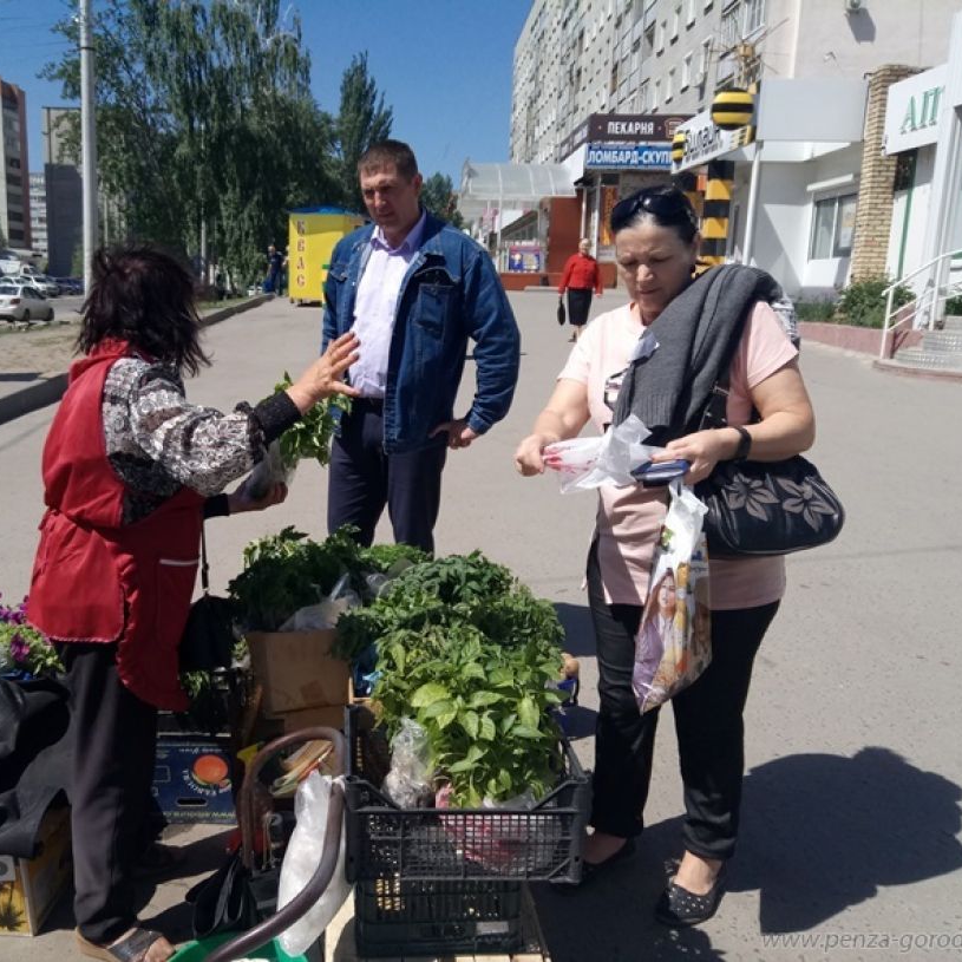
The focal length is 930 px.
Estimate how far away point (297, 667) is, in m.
3.100
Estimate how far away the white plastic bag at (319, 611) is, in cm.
316.0
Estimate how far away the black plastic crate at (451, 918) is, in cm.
215.2
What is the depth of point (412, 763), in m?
2.326
